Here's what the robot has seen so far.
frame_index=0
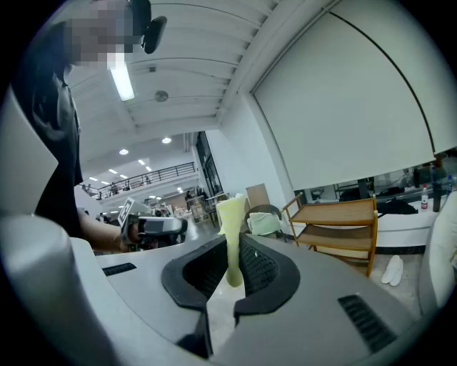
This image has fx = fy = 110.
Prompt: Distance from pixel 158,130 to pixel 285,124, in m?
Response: 2.34

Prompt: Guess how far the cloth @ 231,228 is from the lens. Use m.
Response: 0.10

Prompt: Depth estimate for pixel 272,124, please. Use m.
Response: 1.48

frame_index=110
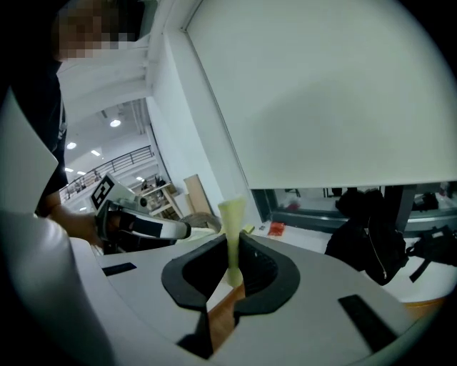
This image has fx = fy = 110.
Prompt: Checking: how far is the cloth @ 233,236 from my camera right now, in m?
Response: 0.10

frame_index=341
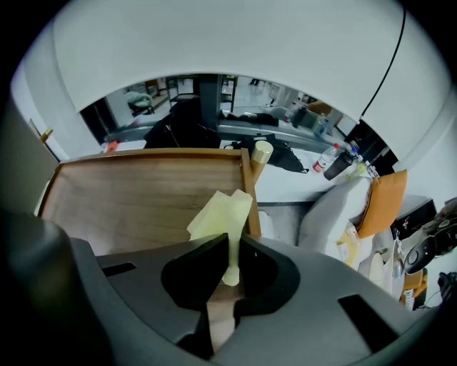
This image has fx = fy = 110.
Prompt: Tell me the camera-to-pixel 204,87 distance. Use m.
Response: 0.34

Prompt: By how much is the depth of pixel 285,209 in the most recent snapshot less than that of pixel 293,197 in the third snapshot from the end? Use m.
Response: 0.66

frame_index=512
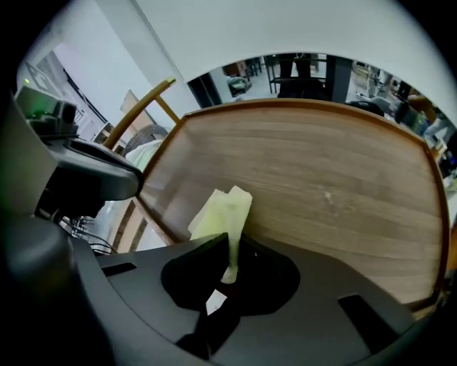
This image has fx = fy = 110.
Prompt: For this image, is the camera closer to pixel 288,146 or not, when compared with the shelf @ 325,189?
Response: No.

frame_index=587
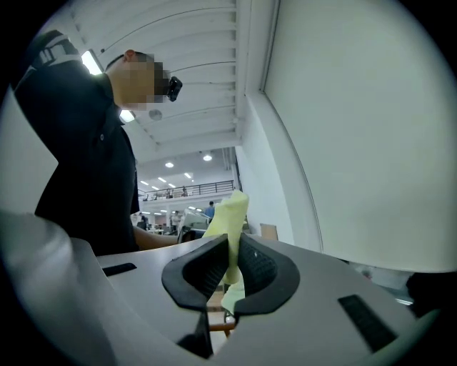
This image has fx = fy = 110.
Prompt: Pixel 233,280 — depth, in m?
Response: 0.10

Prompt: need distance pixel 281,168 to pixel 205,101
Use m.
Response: 1.59

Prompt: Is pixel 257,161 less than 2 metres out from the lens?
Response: Yes.

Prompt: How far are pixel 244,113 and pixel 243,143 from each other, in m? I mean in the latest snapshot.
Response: 0.63

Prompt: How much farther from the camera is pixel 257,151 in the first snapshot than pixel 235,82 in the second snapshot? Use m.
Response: 1.15

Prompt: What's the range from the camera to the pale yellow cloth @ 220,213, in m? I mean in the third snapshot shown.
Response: 0.12

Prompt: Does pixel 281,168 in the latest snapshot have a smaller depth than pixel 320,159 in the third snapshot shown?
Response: No.

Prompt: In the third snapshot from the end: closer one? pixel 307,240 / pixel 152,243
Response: pixel 152,243

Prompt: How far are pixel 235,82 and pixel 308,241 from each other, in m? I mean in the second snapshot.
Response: 1.04

